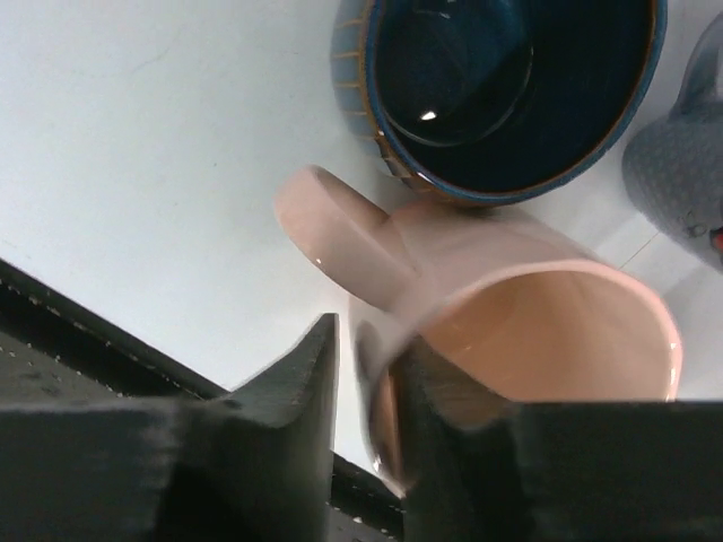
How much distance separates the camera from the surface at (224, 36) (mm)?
approx. 150 millimetres
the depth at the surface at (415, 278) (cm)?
approx. 11.4 centimetres
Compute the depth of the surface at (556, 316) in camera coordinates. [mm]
approx. 168 millimetres
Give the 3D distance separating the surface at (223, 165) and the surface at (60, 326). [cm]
approx. 10.3 centimetres
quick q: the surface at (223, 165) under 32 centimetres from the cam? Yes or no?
yes
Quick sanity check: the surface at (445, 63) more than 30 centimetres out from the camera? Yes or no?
no
